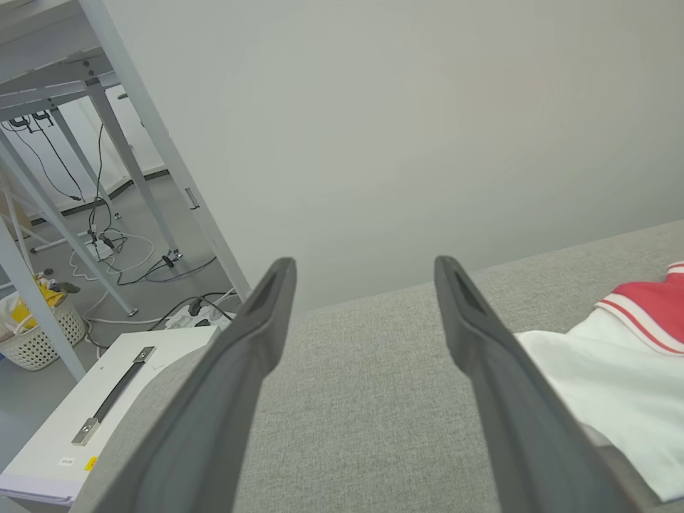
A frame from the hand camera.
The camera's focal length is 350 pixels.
When you look at this photo, can you tell me which of the two, the dark handle at (103, 407) or pixel (637, 137), is positioned farther away from the camera that took it? Answer: the dark handle at (103, 407)
When you look at this photo, can you tell me which of the two, pixel (662, 216) or pixel (635, 285), is positioned farther away from the camera that took it? Answer: pixel (662, 216)
When you look at this photo, can you tell me which of the two, pixel (318, 375) or pixel (226, 119), is positioned farther away from the camera that took it? Answer: pixel (226, 119)
When you look at this photo, can you tell me which of the two, pixel (549, 265) or pixel (499, 78), is positioned farther away from the camera that took it? Answer: pixel (499, 78)
Pixel (635, 285) to the dark handle at (103, 407), how far? Answer: approximately 75.8 centimeters
Tell me how far it is between pixel (637, 137) and pixel (549, 265). Answer: approximately 31.6 centimeters
What's the length of the vector from pixel (226, 119) to pixel (499, 78)? Answer: approximately 35.9 centimeters
